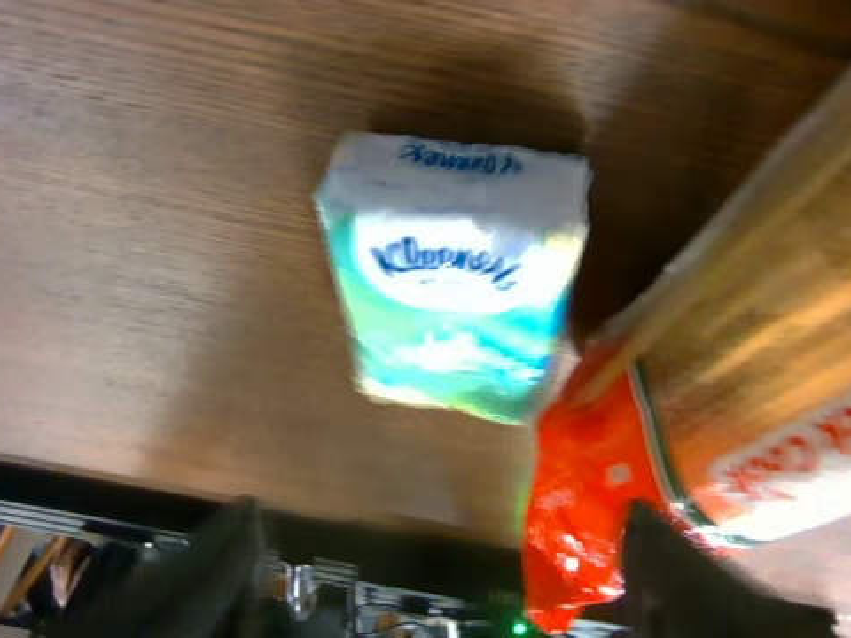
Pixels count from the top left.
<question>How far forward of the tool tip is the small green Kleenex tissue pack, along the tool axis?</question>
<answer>1.5 inches</answer>
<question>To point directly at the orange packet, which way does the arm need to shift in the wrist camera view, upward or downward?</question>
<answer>up</answer>
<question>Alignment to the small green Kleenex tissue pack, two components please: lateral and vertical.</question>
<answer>0.1 inches to the right, then 1.2 inches up</answer>
